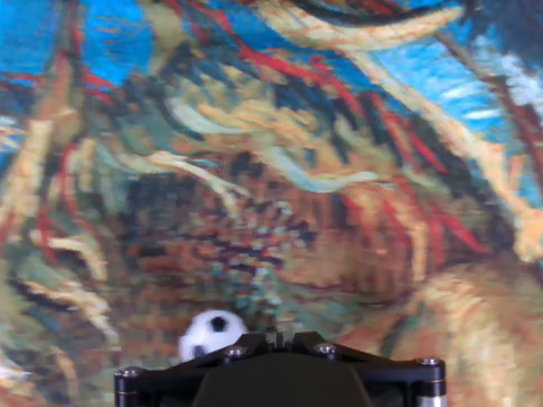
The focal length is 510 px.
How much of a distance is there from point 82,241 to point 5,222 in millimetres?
45

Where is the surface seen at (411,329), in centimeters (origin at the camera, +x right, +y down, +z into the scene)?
(7.9, 7.1, 28.5)

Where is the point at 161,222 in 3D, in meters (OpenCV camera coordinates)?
(-0.062, 0.011, 0.289)

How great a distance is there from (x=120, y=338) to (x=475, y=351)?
0.663 feet

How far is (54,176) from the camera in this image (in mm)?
290

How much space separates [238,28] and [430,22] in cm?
10.3

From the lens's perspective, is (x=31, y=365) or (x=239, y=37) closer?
(x=239, y=37)

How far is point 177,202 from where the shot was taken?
288 mm

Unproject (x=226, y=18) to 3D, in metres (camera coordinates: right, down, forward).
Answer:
(-0.024, -0.100, 0.278)

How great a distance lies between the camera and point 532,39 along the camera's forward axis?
0.889 ft

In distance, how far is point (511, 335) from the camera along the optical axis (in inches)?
11.13

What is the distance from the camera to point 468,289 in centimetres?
28.2

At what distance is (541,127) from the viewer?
0.27 m

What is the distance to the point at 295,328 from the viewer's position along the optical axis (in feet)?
0.95

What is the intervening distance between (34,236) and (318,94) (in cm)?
17.9

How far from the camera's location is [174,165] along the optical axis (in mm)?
287

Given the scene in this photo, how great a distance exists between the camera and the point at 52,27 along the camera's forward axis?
284 mm

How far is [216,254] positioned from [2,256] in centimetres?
12.2

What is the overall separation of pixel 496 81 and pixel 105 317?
0.25 metres
